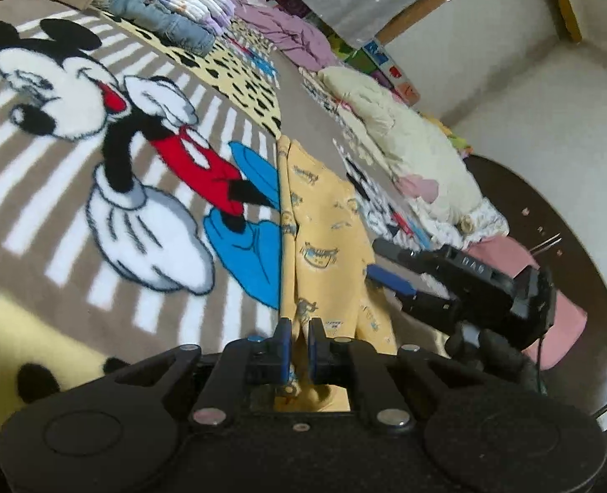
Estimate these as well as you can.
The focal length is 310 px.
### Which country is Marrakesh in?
Morocco

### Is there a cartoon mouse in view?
Yes, there is

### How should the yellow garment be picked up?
Gently, without snagging the fabric

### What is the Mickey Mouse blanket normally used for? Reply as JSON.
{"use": "keeping warm in bed"}

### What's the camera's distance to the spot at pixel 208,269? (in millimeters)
172mm

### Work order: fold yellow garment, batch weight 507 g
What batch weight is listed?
The listed batch weight is 507 g.

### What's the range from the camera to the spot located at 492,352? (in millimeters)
227mm

